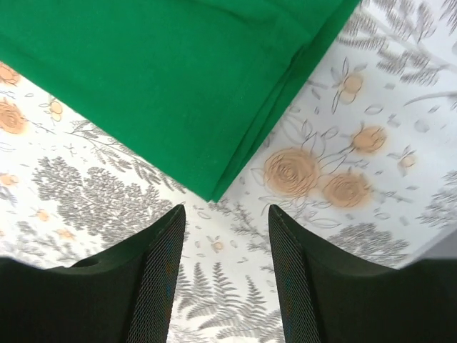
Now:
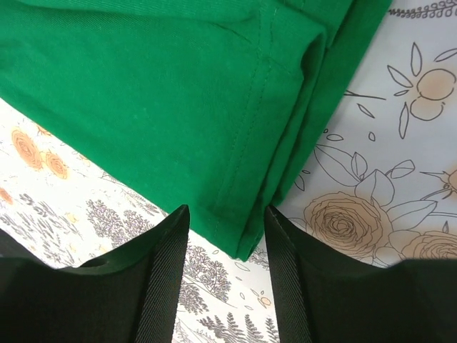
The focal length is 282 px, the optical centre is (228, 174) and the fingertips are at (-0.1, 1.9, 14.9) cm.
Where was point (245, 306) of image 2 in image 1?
[198, 255]
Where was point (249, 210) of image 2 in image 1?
[228, 160]
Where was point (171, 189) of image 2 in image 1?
[161, 140]
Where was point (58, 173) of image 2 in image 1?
[7, 126]
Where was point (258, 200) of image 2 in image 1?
[236, 152]
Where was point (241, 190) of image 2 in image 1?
[226, 142]
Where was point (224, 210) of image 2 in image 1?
[208, 158]
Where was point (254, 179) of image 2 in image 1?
[237, 133]
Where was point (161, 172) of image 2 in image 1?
[153, 126]
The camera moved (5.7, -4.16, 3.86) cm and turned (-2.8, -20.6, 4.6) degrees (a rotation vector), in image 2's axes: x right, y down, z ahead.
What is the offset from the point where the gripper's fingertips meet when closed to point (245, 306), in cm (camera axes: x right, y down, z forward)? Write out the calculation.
Same point in image 1: (198, 255)
Lens distortion: small
With the camera's turn undone = (198, 255) rotated by (2.8, 20.6, -4.6) degrees = (307, 240)
Shift in y = 240 − 306 = -66 px
Pixels from centre = 240 − 174 = 66 px
Depth = (focal length × move down − pixels from centre × move ahead) ÷ shift = (282 × (-4.16) − 66 × 3.86) ÷ (-66) = (-1173.12 − 254.76) ÷ (-66) = -1427.88 ÷ (-66) = 21.6 cm
Right of the camera = (x − centre x) × depth ÷ focal length = (245 − 228) × 21.6 ÷ 282 = 1.3 cm
Down from the camera = (y − centre y) × depth ÷ focal length = (306 − 174) × 21.6 ÷ 282 = 10.1 cm
Offset = (right, down, depth) − fingertips = (1.3, 10.1, 21.6) − (-0.1, 1.9, 14.9) = (1.4, 8.2, 6.7) cm
Would the fingertips close on that exact spot? no
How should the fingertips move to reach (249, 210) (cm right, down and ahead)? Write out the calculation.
Same point in image 1: (228, 160)
Lens distortion: small
With the camera's turn undone = (228, 160) rotated by (2.8, 20.6, -4.6) degrees = (332, 140)
Shift in x = 332 − 249 = 83 px
Pixels from centre = 332 − 228 = 104 px
Depth = (focal length × move right − pixels from centre × move ahead) ÷ shift = (282 × 5.7 − 104 × 3.86) ÷ 83 = (1607.4 − 401.44) ÷ 83 = 1205.96 ÷ 83 = 14.5 cm
Right of the camera = (x − centre x) × depth ÷ focal length = (249 − 228) × 14.5 ÷ 282 = 1.1 cm
Down from the camera = (y − centre y) × depth ÷ focal length = (210 − 174) × 14.5 ÷ 282 = 1.9 cm
Offset = (right, down, depth) − fingertips = (1.1, 1.9, 14.5) − (-0.1, 1.9, 14.9) = (1.2, 0.0, -0.4) cm
Would the fingertips close on that exact spot? yes
